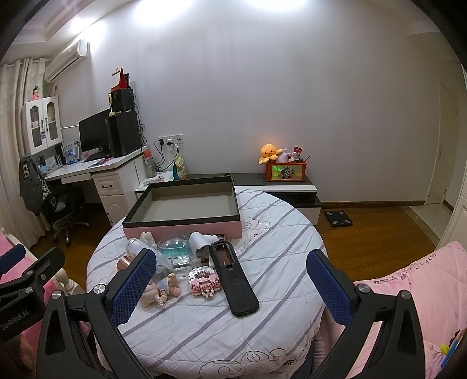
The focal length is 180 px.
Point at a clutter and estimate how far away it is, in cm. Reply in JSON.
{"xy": [268, 152], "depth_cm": 137.0}
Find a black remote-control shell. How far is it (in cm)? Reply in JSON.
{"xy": [244, 303], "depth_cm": 24.1}
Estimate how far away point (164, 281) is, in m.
0.27
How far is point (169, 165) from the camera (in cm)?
164.0
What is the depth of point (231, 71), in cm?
122.2
